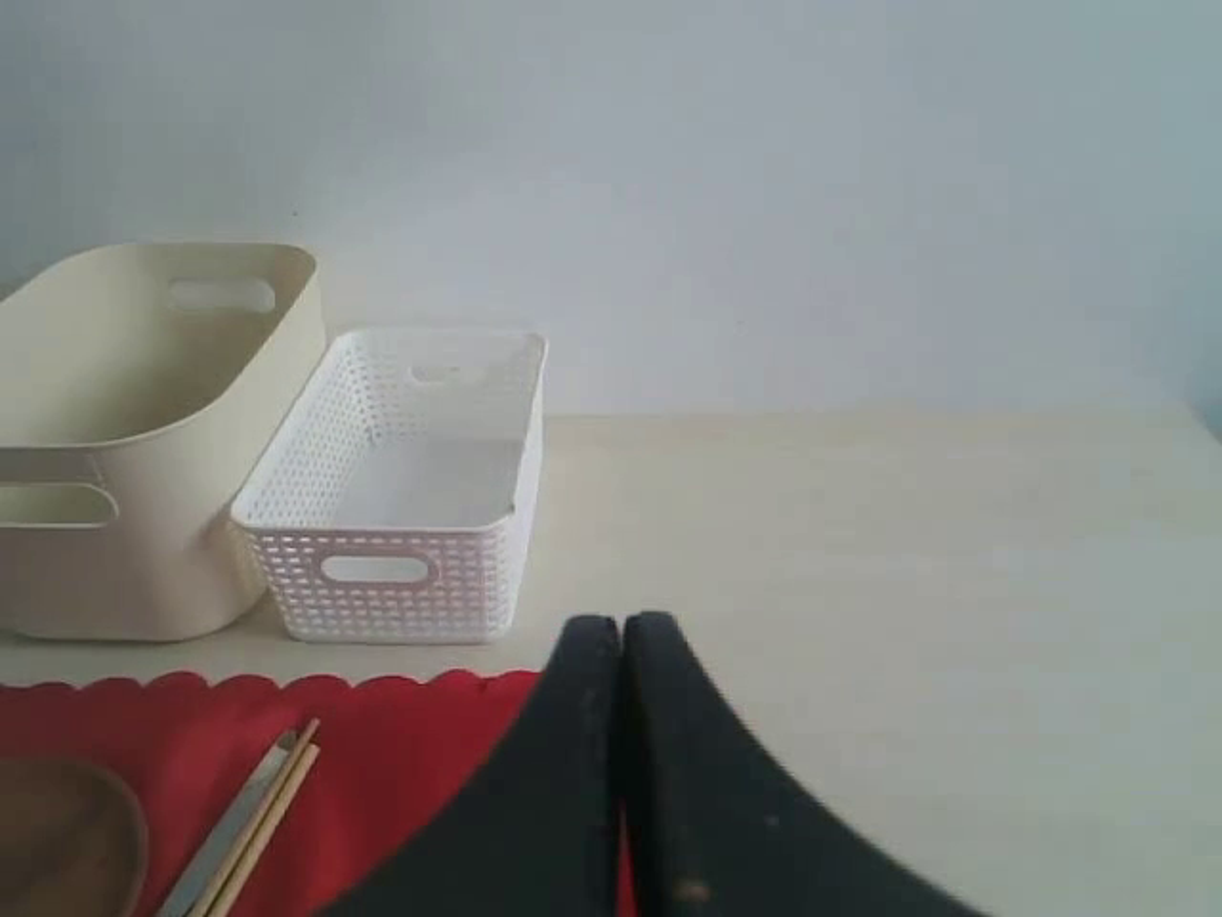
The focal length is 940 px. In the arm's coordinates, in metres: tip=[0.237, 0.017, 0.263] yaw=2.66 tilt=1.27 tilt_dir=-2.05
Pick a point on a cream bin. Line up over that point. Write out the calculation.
Cream bin: pixel (134, 440)
Where the gripper would land: below the image
Gap right in the image ≈ -0.221 m
Gap up in the image ≈ 0.275 m
Image right, in the arm's axes = (cos(yaw), sin(yaw)) = (cos(2.66), sin(2.66)) = (-0.886, 0.463)
Image up, in the arm's axes = (-sin(yaw), cos(yaw)) = (-0.463, -0.886)
Move = gap right * image right + gap up * image up = -0.221 * (-0.886, 0.463) + 0.275 * (-0.463, -0.886) = (0.068, -0.346) m
New position = tip + move = (0.237, 0.017) + (0.068, -0.346) = (0.305, -0.329) m
Length of the move = sqrt(0.068^2 + (-0.346)^2) = 0.353 m
Already lined up (within 0.02 m)? 0.353 >= 0.02, so no
